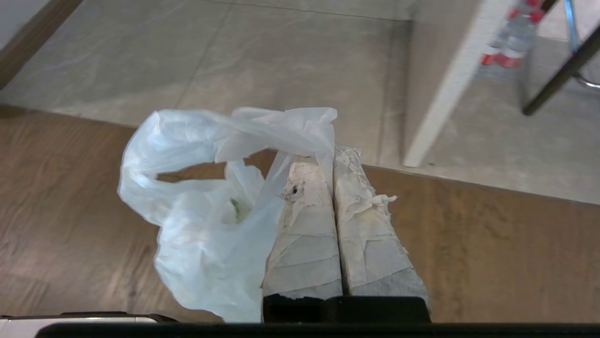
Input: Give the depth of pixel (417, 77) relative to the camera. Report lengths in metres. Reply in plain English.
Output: The z-distance from the camera to pixel (417, 77) is 0.769 metres.
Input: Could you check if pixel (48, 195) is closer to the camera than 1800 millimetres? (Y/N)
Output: Y
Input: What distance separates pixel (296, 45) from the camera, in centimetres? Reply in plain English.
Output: Measured from the camera, pixel (296, 45) is 101.5 centimetres away.
